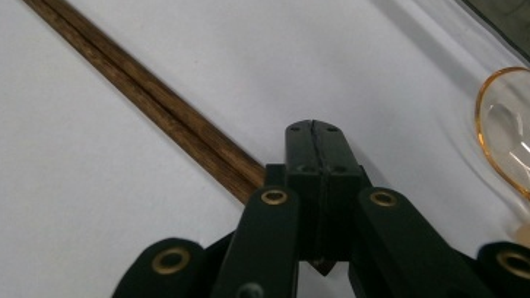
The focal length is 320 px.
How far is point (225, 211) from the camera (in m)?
0.11
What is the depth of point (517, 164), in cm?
11.2
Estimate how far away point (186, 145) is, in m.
0.12
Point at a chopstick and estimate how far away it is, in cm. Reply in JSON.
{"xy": [200, 139], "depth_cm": 11.5}
